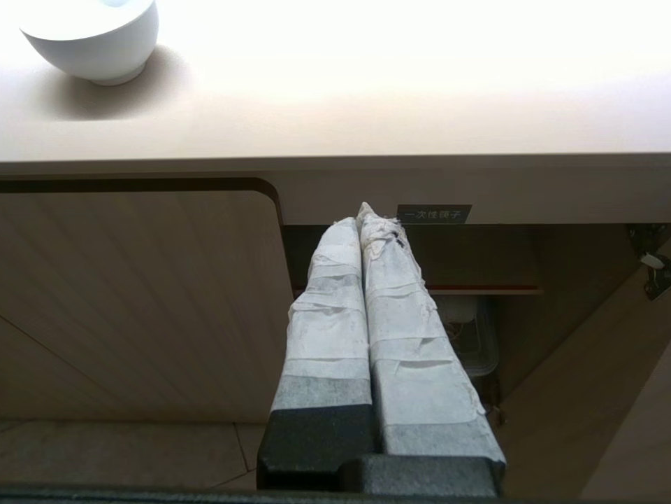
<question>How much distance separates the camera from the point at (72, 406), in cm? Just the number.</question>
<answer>96.8</answer>
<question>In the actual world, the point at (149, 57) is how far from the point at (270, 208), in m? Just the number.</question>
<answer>0.190</answer>
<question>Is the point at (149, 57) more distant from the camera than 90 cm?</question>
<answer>no</answer>
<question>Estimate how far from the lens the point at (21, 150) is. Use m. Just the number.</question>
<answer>0.355</answer>
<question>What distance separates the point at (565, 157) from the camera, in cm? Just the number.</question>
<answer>34.9</answer>
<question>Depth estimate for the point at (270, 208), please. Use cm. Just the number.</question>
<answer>39.6</answer>
